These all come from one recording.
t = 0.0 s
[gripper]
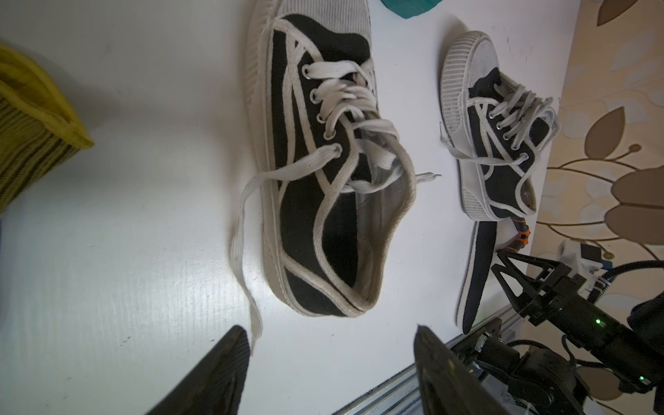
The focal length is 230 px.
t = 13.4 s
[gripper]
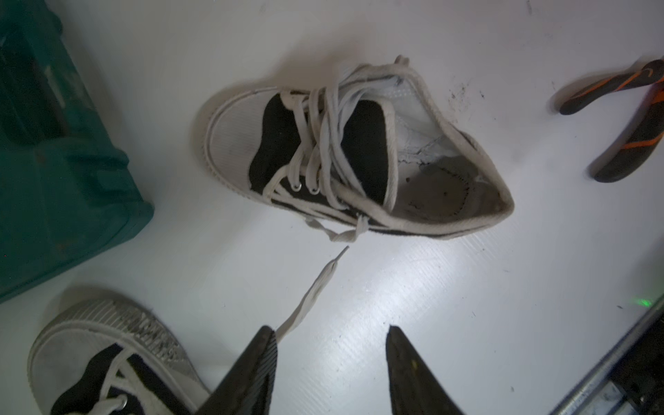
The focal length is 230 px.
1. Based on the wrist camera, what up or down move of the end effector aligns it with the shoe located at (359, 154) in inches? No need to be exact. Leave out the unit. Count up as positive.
2
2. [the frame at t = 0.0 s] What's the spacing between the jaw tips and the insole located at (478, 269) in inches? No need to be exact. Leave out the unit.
16
